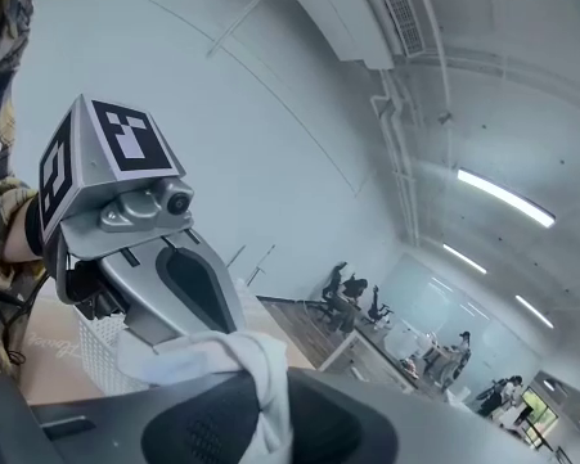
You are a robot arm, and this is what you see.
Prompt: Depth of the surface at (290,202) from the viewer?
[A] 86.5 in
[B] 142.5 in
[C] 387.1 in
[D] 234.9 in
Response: A

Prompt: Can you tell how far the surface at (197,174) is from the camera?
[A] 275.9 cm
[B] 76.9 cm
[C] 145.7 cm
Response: C

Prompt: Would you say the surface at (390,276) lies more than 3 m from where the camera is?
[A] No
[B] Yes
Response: B

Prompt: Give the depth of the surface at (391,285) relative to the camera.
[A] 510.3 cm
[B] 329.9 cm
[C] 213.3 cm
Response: A

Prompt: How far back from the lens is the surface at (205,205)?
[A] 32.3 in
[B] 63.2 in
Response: B

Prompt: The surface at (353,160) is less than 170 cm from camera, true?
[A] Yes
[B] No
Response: B

